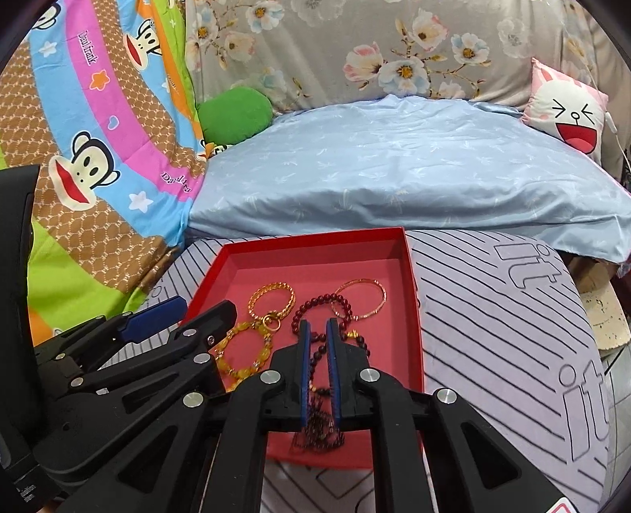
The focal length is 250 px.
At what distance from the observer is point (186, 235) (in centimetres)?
52.2

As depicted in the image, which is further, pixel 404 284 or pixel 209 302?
pixel 209 302

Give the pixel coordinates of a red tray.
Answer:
(408, 275)

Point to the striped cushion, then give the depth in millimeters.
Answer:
(496,318), 202 millimeters

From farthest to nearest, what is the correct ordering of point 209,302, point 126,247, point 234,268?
point 126,247
point 234,268
point 209,302

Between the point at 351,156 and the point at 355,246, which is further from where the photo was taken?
the point at 351,156

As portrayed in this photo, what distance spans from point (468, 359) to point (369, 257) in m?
0.17

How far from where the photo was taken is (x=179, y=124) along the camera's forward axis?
2.212ft

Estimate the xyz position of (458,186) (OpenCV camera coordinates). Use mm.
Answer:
(236, -118, 352)

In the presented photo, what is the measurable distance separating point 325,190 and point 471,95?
3.190ft

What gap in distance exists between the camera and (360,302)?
0.878 ft

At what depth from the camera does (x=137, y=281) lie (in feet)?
1.28

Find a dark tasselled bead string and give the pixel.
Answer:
[319,433]

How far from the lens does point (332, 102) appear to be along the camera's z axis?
98.0cm

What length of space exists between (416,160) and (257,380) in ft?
1.58

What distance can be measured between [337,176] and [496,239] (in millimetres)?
293

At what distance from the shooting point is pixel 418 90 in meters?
0.85

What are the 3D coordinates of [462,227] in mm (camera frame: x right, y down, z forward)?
(249, -52, 369)

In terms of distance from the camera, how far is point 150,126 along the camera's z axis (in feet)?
1.78

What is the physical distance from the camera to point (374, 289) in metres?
0.28
